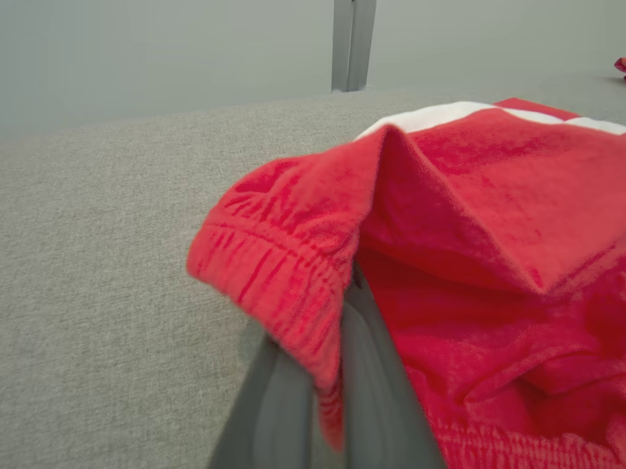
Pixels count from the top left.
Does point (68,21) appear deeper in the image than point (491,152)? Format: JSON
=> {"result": true}
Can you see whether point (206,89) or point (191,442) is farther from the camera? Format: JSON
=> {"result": "point (206,89)"}
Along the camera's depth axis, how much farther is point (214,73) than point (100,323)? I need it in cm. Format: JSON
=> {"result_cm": 39.9}
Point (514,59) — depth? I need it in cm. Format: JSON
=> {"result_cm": 67.2}
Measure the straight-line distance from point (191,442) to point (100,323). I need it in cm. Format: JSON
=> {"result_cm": 7.1}
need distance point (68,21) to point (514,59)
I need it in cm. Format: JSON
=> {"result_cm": 83.9}
